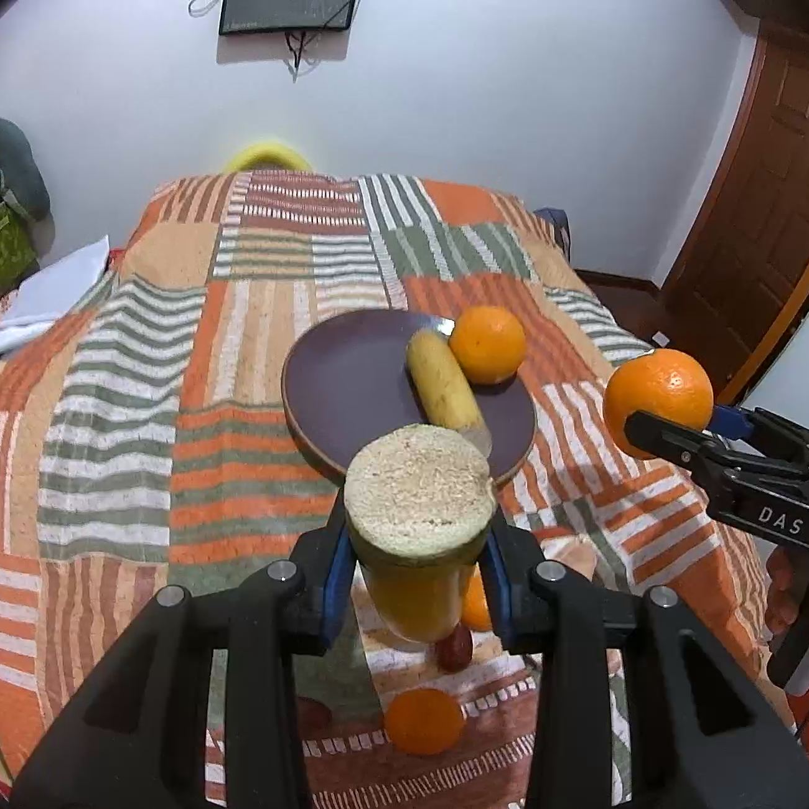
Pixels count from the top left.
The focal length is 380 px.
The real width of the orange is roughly 2.5 inches.
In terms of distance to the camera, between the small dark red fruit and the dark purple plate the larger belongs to the dark purple plate.
